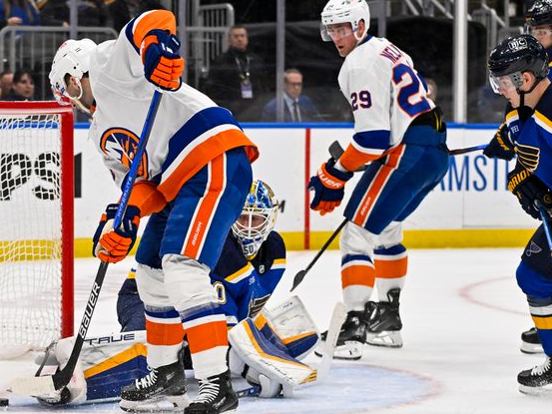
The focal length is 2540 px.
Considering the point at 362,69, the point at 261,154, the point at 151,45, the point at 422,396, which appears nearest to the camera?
the point at 151,45

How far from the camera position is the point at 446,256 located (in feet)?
48.1

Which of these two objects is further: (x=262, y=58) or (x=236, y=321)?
(x=262, y=58)

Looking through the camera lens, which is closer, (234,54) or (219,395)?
(219,395)

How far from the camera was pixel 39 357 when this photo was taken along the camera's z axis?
24.4 ft

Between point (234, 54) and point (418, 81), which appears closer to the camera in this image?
point (418, 81)

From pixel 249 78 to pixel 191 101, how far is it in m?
9.33

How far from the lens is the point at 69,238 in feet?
25.6

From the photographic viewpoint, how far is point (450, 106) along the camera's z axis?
16376 mm

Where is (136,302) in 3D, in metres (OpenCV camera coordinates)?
(-0.43, 0.30, 7.86)

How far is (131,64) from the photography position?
633 cm

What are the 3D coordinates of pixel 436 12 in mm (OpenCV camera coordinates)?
(1070, -1296, 16921)

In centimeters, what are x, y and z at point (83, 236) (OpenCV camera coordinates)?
(-108, 17, 1426)

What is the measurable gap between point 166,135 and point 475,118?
9.97 m

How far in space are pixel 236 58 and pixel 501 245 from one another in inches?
79.7

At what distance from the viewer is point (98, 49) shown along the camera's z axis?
6.59 m

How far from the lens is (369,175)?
912 centimetres

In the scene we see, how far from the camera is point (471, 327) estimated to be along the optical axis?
9981mm

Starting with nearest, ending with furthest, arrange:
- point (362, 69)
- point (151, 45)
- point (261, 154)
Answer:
point (151, 45), point (362, 69), point (261, 154)

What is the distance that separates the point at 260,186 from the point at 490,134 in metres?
8.00

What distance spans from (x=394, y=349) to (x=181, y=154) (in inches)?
110

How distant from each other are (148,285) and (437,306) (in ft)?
14.6

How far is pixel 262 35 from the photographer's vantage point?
1604 cm
